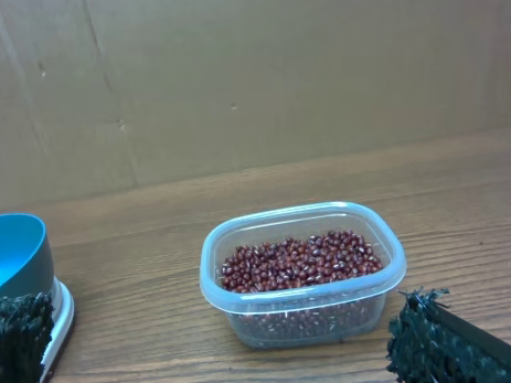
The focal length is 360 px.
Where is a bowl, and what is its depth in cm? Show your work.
Location: (305, 316)
Edge pixels: (200, 286), (405, 264)
Apparent size = sqrt((405 - 200)^2 + (286 - 264)^2) = 206 px
Actual size ≈ 15.2 cm
Depth = focal length * actual size / apparent size = 360 * 15.2 / 206 = 26.6 cm
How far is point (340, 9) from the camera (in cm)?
54.1
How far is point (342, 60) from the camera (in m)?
0.572
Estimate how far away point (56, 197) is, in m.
0.666
